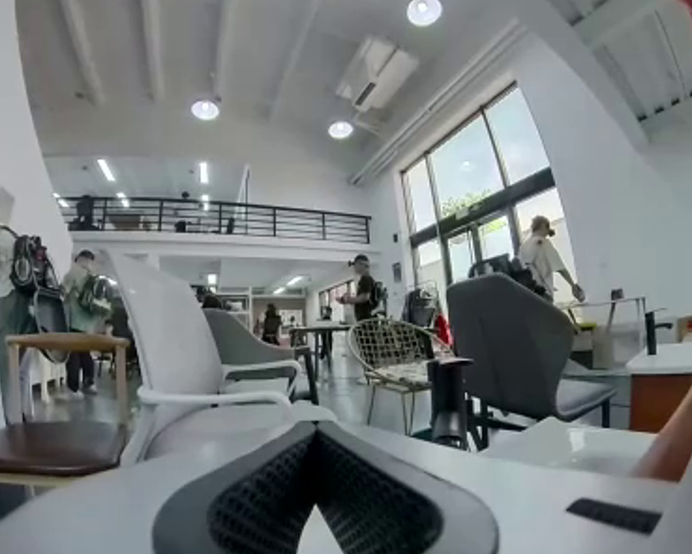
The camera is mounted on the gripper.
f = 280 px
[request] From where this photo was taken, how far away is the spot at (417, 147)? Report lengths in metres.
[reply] 5.66 metres
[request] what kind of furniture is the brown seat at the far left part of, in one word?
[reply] chair
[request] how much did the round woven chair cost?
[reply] i can't tell its price from a photo.
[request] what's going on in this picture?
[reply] it's a wide view of a bright, high-ceilinged room with lots of different chairs, a few people standing around, tall windows and an upper level with a black railing.
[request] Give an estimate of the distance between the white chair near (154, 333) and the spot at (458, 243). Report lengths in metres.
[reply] 5.46 metres
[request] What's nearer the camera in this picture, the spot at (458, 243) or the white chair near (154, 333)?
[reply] the white chair near (154, 333)
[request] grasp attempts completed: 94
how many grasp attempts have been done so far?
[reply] 94 grasp attempts
